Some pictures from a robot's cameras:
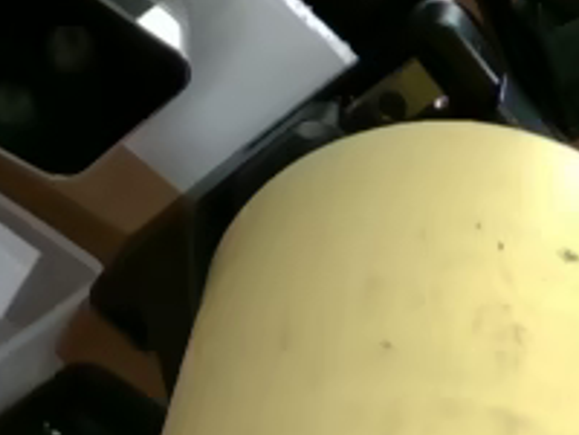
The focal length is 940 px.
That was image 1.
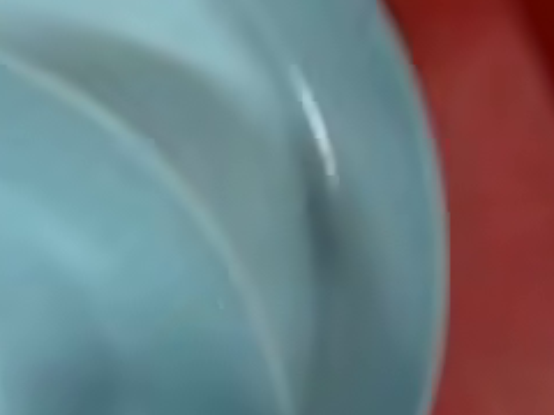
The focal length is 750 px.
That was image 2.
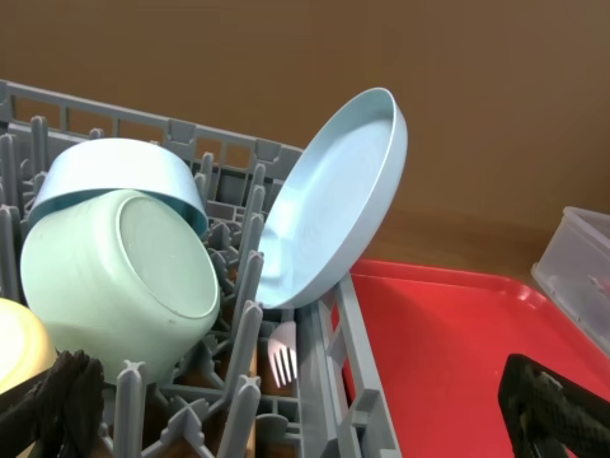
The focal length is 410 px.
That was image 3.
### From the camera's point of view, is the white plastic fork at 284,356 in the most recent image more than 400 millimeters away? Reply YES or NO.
NO

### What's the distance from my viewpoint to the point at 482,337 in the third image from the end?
approximately 85 millimeters

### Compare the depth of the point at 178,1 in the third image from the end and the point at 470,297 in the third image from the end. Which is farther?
the point at 178,1 in the third image from the end

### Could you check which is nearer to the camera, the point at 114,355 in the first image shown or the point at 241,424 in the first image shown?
the point at 241,424 in the first image shown

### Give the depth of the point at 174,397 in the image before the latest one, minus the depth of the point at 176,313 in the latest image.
-73 millimeters

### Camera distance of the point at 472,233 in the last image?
approximately 643 millimeters

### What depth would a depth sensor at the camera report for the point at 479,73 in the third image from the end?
approximately 188 millimeters

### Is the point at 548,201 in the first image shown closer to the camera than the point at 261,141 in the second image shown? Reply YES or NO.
YES

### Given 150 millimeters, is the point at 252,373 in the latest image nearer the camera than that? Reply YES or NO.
NO

